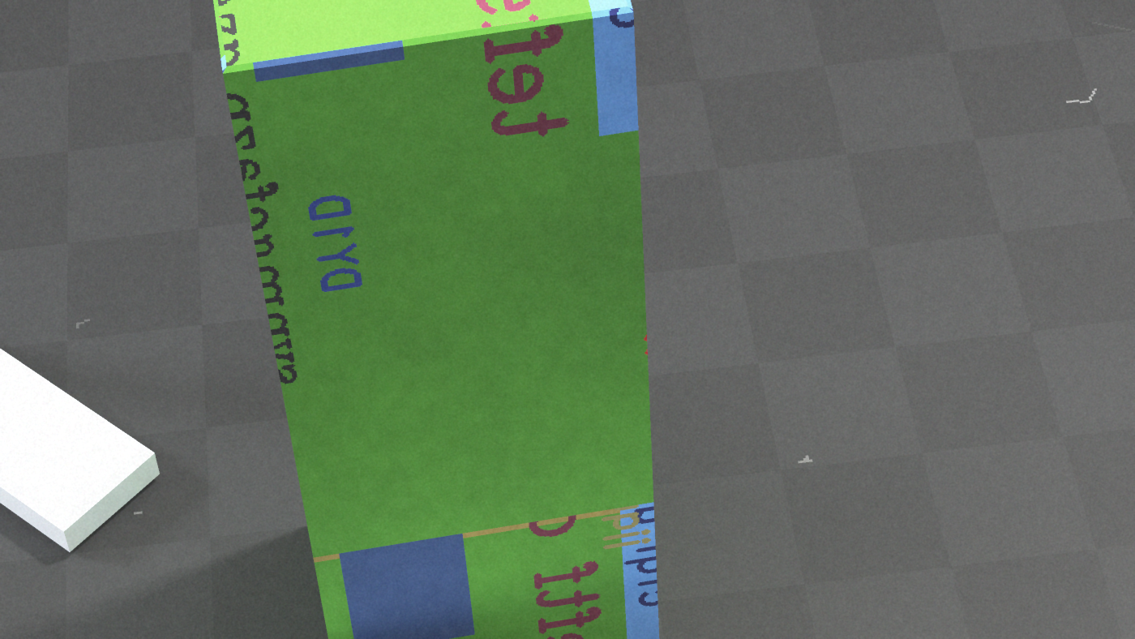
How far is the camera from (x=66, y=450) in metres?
0.69

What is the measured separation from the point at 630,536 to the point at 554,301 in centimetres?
7.7

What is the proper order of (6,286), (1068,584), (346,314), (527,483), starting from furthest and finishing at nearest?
1. (6,286)
2. (1068,584)
3. (527,483)
4. (346,314)

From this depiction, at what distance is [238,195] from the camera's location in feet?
2.51

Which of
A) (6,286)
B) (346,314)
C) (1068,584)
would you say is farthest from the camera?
(6,286)

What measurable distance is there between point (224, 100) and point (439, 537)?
8.99 inches

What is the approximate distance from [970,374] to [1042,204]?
0.06 m

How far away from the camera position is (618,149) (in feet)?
1.72

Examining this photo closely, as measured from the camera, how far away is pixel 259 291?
74.1 cm

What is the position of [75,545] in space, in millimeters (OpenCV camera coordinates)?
(-116, 53, 685)

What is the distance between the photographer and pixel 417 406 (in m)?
0.57

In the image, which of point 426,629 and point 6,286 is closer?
point 426,629

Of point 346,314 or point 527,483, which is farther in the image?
point 527,483

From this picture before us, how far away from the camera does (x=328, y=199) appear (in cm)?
52.0

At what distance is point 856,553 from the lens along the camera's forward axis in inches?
26.61

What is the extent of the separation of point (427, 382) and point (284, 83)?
0.09 m

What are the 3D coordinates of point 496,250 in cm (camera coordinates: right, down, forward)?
(-1.3, -1.3, 53.7)

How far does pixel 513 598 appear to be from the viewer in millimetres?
617

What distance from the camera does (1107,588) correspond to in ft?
2.18

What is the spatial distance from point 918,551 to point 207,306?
0.19 meters

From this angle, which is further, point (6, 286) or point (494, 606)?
point (6, 286)

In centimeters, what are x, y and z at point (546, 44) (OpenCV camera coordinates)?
(-0.4, -4.8, 50.1)
